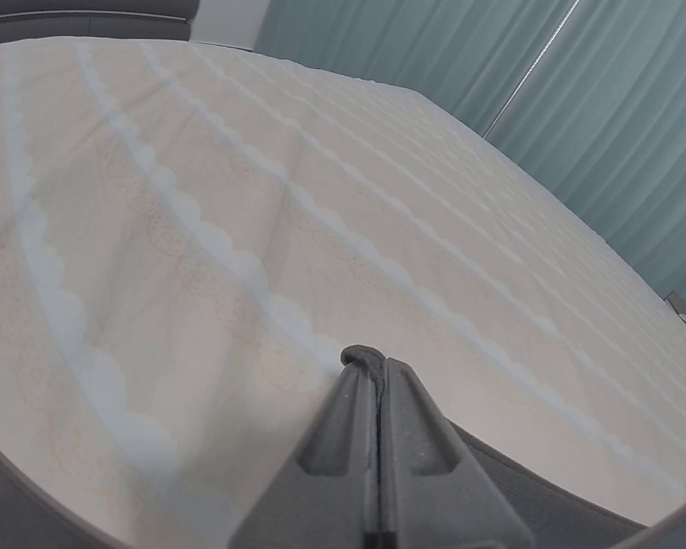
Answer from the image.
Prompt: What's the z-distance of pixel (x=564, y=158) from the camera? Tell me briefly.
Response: It's roughly 94.1 cm from the lens.

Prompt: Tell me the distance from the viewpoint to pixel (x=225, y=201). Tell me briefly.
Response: That's 15.8 cm.

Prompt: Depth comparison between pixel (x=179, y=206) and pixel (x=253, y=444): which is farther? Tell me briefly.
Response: The farther one is pixel (x=179, y=206).

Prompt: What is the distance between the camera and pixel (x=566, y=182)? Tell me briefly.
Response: Close to 98.4 cm.

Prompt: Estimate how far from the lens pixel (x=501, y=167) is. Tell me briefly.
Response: It's roughly 65.0 cm from the lens.

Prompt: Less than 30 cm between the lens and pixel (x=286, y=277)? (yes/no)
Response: yes

